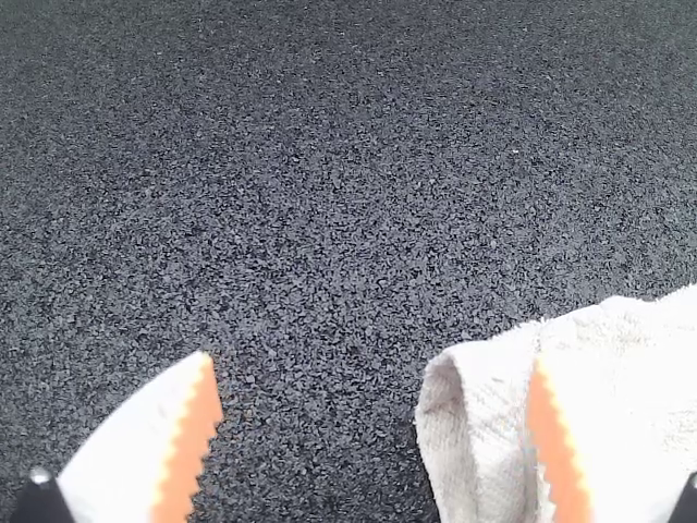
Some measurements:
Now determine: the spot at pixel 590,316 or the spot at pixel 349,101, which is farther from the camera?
the spot at pixel 349,101
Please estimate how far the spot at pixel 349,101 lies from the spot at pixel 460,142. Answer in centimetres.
4.9 centimetres
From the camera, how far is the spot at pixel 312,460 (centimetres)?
17.1 centimetres
